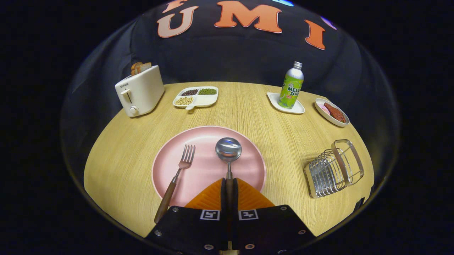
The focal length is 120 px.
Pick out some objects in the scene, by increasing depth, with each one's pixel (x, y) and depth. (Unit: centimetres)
- pink plate: [206, 168], 20.7 cm
- fork with wooden handle: [186, 162], 21.0 cm
- white toaster: [138, 94], 25.8 cm
- green soda bottle: [293, 79], 27.9 cm
- white divided dish: [207, 100], 36.7 cm
- white divided dish: [298, 108], 37.7 cm
- white divided dish: [318, 102], 40.9 cm

